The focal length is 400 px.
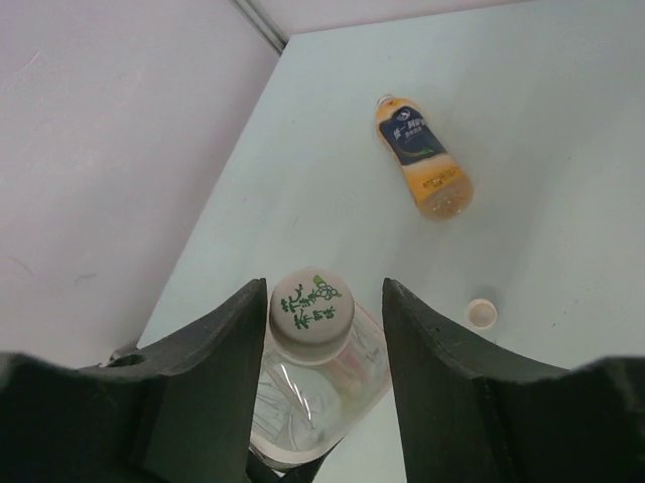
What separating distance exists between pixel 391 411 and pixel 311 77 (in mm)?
591

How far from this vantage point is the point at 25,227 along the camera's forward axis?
0.613 metres

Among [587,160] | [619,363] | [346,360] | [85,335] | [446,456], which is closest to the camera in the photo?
[619,363]

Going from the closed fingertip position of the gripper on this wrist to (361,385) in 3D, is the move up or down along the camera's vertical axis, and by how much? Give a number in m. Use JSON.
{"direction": "down", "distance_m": 0.045}

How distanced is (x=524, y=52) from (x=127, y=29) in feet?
2.024

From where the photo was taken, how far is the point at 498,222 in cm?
44.8

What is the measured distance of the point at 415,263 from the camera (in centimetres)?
48.5

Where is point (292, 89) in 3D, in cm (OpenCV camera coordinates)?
(-6.6, -30.0, 76.0)

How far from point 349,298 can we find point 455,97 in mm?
494

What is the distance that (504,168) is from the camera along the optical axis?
467 mm

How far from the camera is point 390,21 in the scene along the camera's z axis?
675mm

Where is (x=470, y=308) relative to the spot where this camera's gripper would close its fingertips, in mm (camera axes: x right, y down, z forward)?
(158, 54, 280)

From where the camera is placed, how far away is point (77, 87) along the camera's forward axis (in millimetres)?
617

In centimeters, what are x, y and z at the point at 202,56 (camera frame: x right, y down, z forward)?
(-24.1, -36.1, 75.5)

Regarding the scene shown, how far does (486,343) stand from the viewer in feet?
0.285

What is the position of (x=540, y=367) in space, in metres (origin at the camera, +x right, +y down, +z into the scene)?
(0.038, 0.022, 0.070)

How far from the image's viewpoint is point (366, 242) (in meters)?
0.537

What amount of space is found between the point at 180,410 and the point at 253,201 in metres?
0.653

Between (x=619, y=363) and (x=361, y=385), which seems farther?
(x=361, y=385)

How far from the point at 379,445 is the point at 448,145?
0.379m

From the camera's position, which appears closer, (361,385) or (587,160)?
(361,385)

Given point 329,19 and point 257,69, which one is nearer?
point 329,19

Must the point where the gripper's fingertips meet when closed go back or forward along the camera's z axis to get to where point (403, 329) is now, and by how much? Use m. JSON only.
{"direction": "back", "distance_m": 0.044}

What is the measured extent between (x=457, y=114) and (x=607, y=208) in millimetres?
225

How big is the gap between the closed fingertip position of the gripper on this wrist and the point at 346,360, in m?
0.037

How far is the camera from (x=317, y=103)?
701 millimetres

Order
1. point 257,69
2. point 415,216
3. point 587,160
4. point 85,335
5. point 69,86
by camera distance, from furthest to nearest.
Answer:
point 257,69
point 85,335
point 69,86
point 415,216
point 587,160
